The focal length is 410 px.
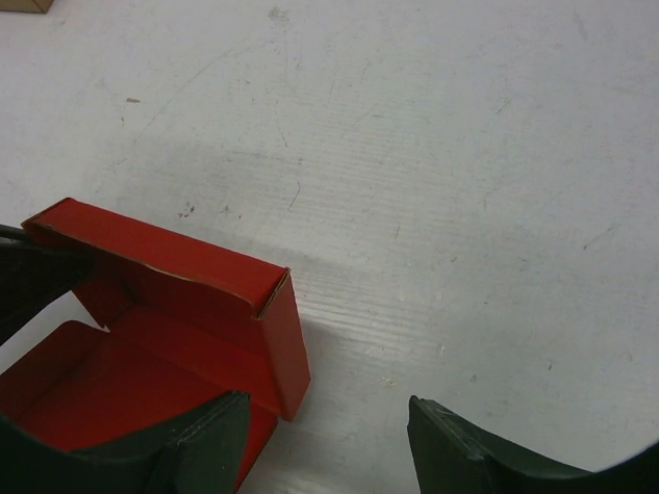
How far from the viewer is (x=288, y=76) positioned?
28.6cm

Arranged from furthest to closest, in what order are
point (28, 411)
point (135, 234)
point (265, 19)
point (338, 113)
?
point (265, 19)
point (338, 113)
point (28, 411)
point (135, 234)

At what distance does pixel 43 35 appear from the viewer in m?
0.342

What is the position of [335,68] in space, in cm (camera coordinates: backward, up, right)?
(-28.2, 12.4, 0.4)

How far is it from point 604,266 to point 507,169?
0.073 meters

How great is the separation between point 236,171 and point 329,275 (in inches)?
3.74

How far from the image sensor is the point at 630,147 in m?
0.230

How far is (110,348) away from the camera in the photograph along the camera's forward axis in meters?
0.218

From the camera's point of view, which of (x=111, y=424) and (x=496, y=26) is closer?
(x=111, y=424)

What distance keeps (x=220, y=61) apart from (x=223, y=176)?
0.321 feet

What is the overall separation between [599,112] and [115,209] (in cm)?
31.0

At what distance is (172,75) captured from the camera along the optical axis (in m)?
0.304

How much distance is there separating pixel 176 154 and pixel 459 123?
0.188 m

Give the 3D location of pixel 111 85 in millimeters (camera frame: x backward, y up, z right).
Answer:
(-310, 124, -167)

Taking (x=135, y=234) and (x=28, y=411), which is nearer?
(x=135, y=234)

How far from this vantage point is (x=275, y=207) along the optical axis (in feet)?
0.831

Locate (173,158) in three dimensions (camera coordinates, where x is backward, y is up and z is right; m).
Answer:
(-0.278, 0.060, -0.107)

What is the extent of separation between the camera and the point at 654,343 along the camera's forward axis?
196 mm

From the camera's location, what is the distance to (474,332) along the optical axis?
21.1 centimetres

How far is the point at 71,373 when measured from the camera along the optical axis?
0.207 metres

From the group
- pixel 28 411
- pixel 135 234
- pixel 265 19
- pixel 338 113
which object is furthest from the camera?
pixel 265 19

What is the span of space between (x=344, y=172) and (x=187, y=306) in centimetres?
12.1

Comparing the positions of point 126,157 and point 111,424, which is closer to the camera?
point 111,424
